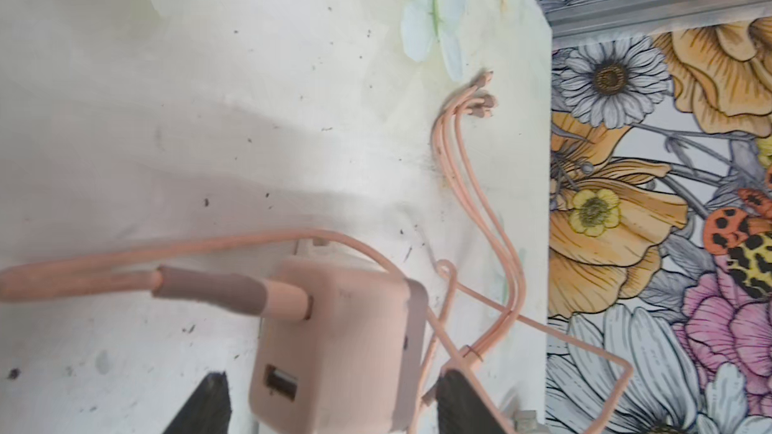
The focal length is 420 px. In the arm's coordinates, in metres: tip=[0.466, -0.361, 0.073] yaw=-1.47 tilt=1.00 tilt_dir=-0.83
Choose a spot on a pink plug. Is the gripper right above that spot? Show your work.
Pink plug: at (335, 356)
Where the gripper would land: (301, 389)
Gap right in the image ≈ 0.007 m
Gap up in the image ≈ 0.007 m
Image right, in the arm's axes = (cos(yaw), sin(yaw)) = (cos(-1.47), sin(-1.47)) = (0.101, -0.995)
Image up, in the arm's axes = (-sin(yaw), cos(yaw)) = (0.995, 0.101)
Move = gap right × image right + gap up × image up = 0.007 × (0.101, -0.995) + 0.007 × (0.995, 0.101) = (0.008, -0.006) m
New position = tip + move = (0.466, -0.361) + (0.008, -0.006) = (0.474, -0.367) m
Distance to move = √(0.008² + (-0.006)²) = 0.010 m
Lined up (within 0.02 m)? 0.010 < 0.02, so yes
